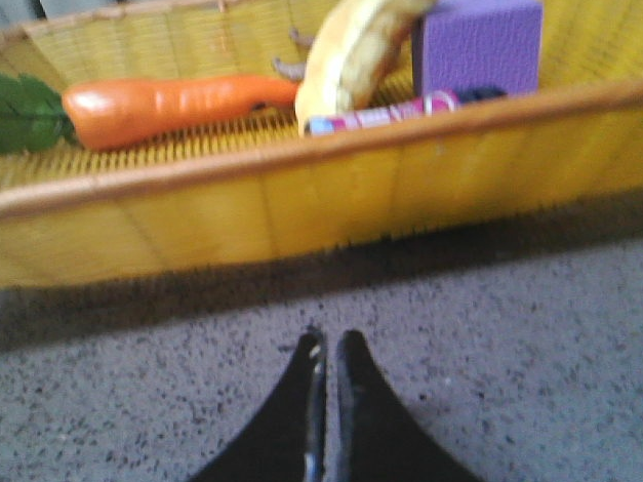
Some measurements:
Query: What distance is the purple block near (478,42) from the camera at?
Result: Somewhere near 27.5 cm.
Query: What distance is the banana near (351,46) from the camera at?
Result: Somewhere near 27.8 cm.
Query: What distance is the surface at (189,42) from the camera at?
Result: Somewhere near 37.8 cm.
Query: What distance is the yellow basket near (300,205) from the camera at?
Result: Somewhere near 16.9 cm.
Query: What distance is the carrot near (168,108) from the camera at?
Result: Somewhere near 29.8 cm.
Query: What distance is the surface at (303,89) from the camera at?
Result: Somewhere near 29.7 cm.
